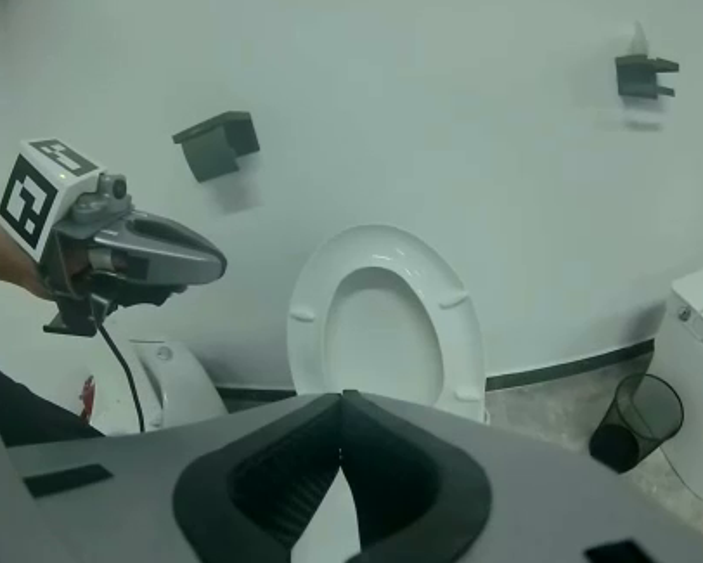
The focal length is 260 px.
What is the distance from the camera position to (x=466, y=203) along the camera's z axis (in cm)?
62.3

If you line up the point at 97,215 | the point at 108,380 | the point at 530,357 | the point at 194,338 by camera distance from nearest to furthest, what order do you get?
the point at 97,215, the point at 108,380, the point at 530,357, the point at 194,338

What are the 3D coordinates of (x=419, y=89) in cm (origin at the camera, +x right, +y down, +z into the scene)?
(15.9, -43.1, 50.0)

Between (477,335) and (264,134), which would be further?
(264,134)

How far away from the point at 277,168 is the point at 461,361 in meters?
0.615

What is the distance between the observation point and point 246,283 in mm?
828

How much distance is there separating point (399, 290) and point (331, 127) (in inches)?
16.55

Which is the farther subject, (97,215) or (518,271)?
(518,271)

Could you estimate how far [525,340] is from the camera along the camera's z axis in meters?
0.821

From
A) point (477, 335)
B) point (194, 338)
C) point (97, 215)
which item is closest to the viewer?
point (97, 215)

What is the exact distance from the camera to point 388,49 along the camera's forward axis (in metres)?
0.460

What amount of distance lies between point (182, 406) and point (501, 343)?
1.032m

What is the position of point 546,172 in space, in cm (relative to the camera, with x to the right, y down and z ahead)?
(49.6, -26.8, 54.9)

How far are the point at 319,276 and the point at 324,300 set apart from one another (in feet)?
0.156

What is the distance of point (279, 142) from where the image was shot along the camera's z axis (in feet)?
1.963

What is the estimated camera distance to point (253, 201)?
68.6 centimetres

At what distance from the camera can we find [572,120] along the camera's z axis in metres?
0.471

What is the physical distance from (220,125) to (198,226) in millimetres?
362

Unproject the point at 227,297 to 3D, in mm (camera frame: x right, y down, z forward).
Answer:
(-434, 59, 872)

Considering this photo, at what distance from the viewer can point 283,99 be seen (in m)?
0.541

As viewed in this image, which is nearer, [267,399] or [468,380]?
[468,380]

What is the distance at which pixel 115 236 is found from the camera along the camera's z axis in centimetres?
15.7

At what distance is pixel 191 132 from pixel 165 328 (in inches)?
35.23
